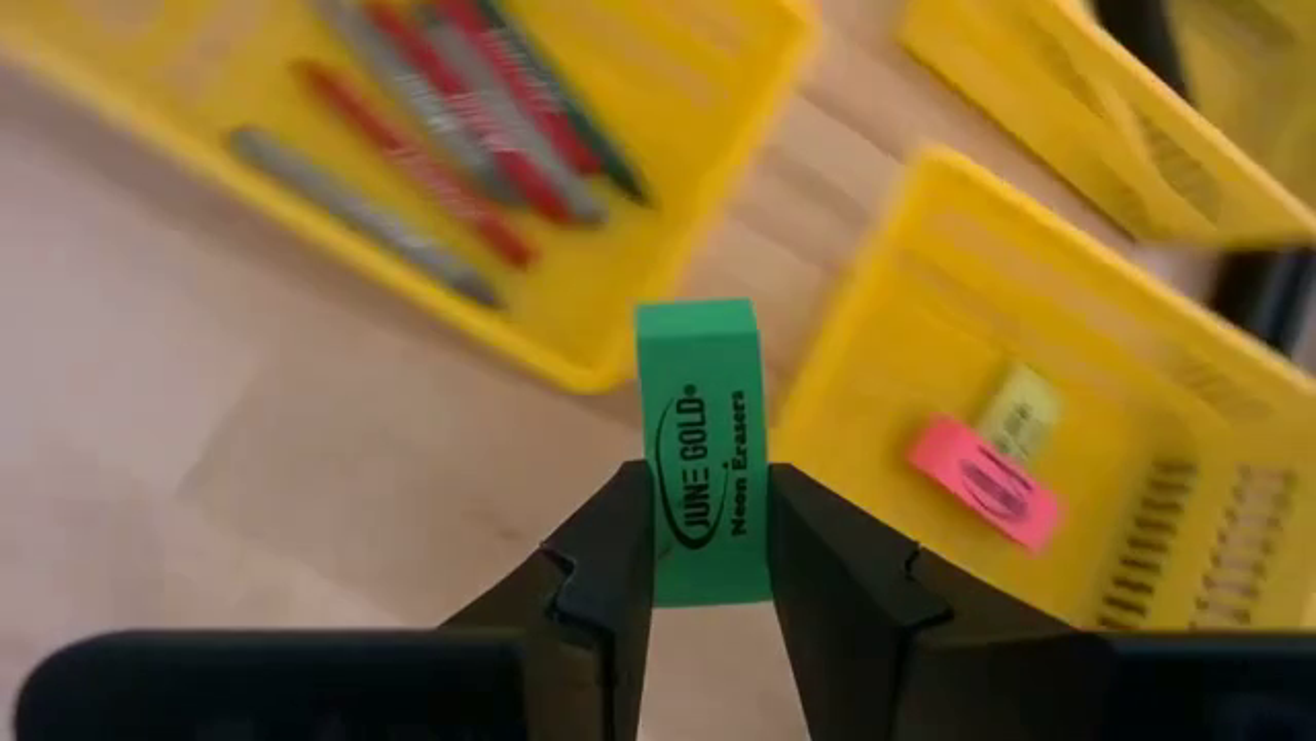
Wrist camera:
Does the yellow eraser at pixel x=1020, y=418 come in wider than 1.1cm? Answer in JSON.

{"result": true}

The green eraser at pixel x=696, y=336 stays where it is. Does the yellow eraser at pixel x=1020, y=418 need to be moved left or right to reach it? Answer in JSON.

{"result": "left"}

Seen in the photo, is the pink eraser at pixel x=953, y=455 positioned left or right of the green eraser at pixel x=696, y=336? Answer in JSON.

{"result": "right"}

